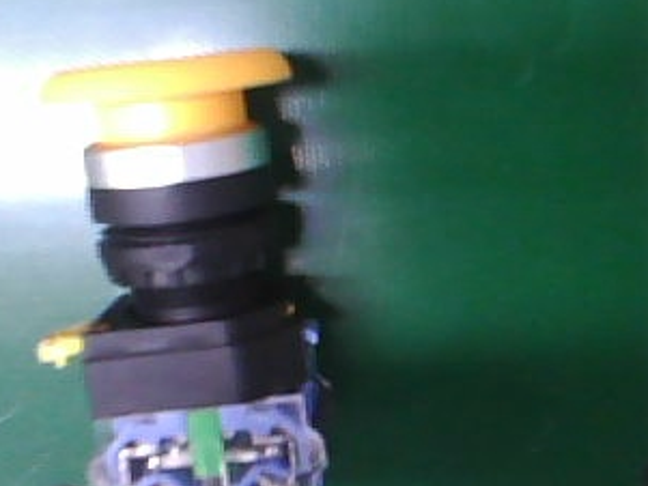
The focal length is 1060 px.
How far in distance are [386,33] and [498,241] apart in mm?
41

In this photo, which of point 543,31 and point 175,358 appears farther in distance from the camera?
point 543,31

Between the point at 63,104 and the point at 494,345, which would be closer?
the point at 63,104

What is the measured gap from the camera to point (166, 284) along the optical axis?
0.162m

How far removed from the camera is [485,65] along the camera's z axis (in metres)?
0.181

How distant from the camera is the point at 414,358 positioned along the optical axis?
0.188m

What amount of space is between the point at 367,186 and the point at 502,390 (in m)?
0.044

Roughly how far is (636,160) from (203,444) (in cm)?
8.7

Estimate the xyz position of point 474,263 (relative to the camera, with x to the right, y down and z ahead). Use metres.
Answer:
(0.027, 0.004, 0.186)

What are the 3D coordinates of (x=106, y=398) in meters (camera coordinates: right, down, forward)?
(-0.033, 0.024, 0.160)

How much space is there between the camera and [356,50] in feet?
0.597

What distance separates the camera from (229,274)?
6.43 inches

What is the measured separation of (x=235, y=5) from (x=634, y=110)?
7.0 centimetres

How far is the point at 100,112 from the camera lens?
0.534 ft

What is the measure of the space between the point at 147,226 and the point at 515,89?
67mm

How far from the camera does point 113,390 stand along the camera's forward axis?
16.0 cm

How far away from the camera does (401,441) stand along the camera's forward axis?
0.624ft

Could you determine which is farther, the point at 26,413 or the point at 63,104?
the point at 26,413

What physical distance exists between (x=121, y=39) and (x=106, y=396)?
0.062 meters

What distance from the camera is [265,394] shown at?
162 mm

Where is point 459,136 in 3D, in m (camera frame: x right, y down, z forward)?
(0.023, -0.018, 0.183)
